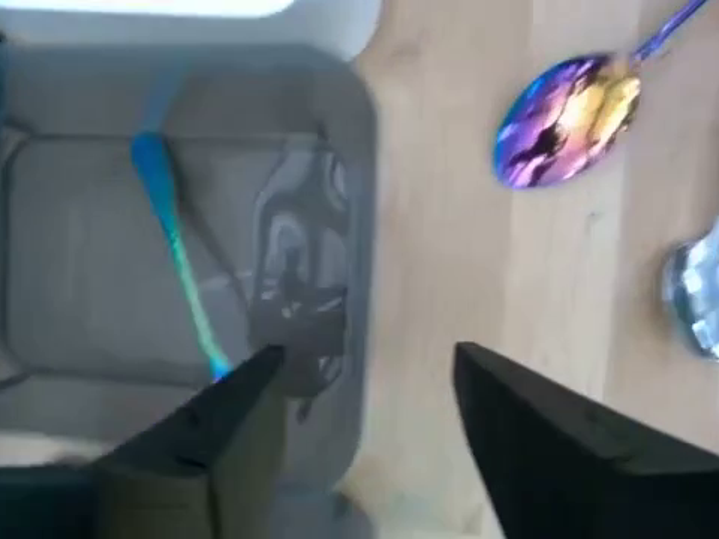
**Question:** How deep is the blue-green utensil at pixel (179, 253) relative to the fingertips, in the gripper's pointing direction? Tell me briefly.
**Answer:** 12.5 centimeters along the approach axis.

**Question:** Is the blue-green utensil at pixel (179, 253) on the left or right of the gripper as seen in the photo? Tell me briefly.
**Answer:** Should be left.

